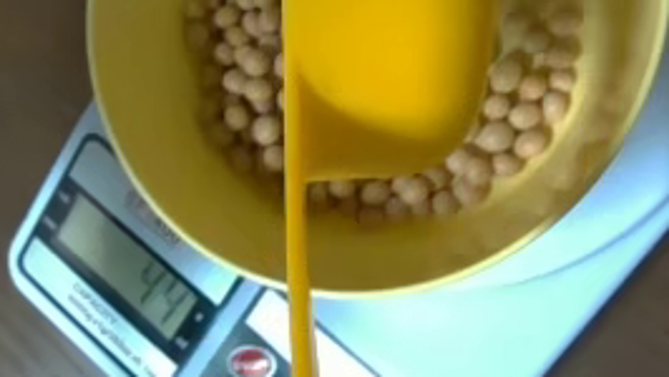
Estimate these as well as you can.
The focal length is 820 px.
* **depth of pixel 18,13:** 0.284 m
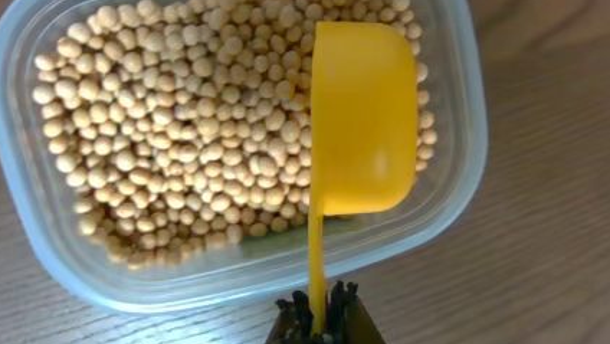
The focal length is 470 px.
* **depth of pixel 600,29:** 0.253 m
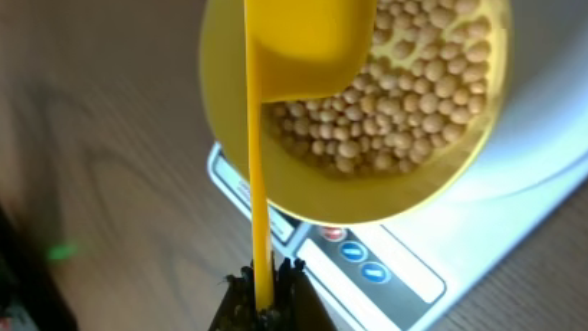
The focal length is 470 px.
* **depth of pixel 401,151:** 0.185 m
